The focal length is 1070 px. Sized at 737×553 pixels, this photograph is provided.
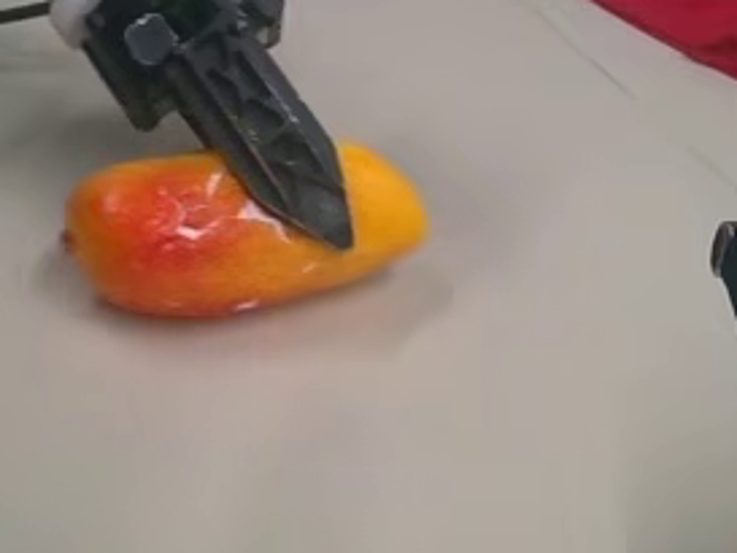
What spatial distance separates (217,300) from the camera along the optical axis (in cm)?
31.4

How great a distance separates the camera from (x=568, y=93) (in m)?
0.539

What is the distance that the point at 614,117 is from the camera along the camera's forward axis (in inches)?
20.84

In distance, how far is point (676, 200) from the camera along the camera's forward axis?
0.466 meters

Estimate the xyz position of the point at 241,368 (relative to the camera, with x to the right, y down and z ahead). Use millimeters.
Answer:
(-38, 26, 318)

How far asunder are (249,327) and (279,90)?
7.4cm

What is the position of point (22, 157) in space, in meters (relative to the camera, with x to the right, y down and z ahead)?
(-0.126, -0.043, 0.378)

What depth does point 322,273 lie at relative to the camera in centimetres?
33.1

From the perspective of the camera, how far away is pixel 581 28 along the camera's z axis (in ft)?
2.052

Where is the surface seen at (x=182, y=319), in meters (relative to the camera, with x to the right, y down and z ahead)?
(-0.057, 0.013, 0.329)

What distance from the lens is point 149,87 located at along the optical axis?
1.054 ft

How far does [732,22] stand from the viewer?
26.12 inches

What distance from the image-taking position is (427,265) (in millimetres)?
379
